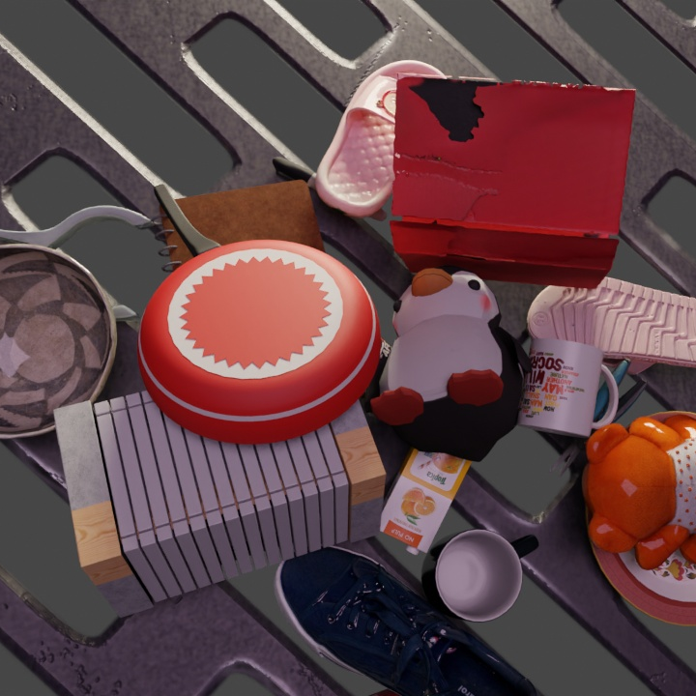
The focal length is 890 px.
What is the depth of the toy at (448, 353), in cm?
85.6
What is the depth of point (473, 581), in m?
0.832
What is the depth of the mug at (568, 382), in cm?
91.3
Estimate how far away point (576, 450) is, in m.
0.951
